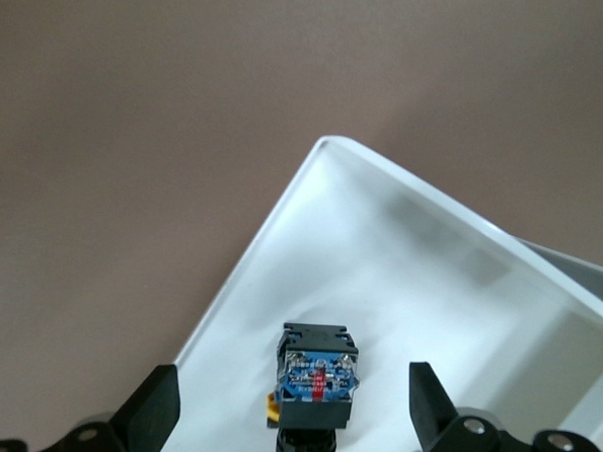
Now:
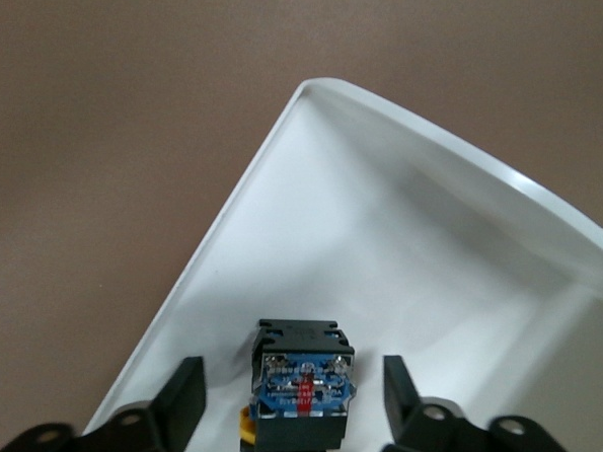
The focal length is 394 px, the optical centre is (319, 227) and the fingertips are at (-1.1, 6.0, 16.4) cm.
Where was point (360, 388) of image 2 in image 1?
[363, 381]
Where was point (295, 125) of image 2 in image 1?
[315, 169]
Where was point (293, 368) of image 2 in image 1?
[309, 363]
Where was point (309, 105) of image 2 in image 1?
[327, 155]
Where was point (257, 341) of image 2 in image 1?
[282, 340]
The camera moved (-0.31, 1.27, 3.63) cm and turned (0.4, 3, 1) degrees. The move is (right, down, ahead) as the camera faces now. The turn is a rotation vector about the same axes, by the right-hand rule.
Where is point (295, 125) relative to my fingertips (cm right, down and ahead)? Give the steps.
Match in image 1: (315, 169)
Lens distortion: small
With the camera's turn undone = (315, 169) rotated by (-0.4, -3, -1) degrees = (293, 172)
Disparity in y = 172 - 125 = 47 px
Pixels from centre = 172 - 227 = -55 px
Depth = (focal length * move down - pixels from centre * move ahead) / disparity = (394 * 1.27 - (-55) * 3.63) / 47 = (500.38 - (-199.65)) / 47 = 700.03 / 47 = 14.9 cm
Right of the camera = (x - centre x) * depth / focal length = (295 - 319) * 14.9 / 394 = -0.9 cm
Down from the camera = (y - centre y) * depth / focal length = (125 - 227) * 14.9 / 394 = -3.9 cm
From the fingertips = (right, down, depth) - fingertips = (-0.9, -3.9, 14.9) - (-1.1, 6.0, 16.4) = (0.2, -9.9, -1.5) cm
Between the fingers? no
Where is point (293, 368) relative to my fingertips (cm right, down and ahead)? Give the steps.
Match in image 1: (309, 363)
Lens distortion: small
With the camera's turn undone = (309, 363) rotated by (-0.4, -3, -1) degrees = (291, 367)
Disparity in x = 291 - 293 = -2 px, too small to triangulate
Depth by eye ≈ 13.8 cm
Right of the camera = (x - centre x) * depth / focal length = (293 - 319) * 13.8 / 394 = -0.9 cm
Down from the camera = (y - centre y) * depth / focal length = (368 - 227) * 13.8 / 394 = 4.9 cm
From the fingertips = (right, down, depth) - fingertips = (-0.9, 4.9, 13.8) - (-1.1, 6.0, 16.4) = (0.2, -1.1, -2.6) cm
Between the fingers? maybe
